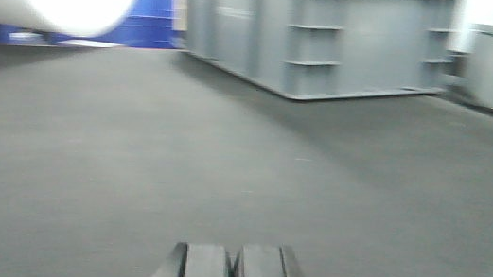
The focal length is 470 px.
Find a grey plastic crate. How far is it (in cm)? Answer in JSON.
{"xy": [308, 34], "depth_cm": 83.4}
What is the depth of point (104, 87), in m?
0.872
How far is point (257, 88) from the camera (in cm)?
95.5
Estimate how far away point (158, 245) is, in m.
0.390
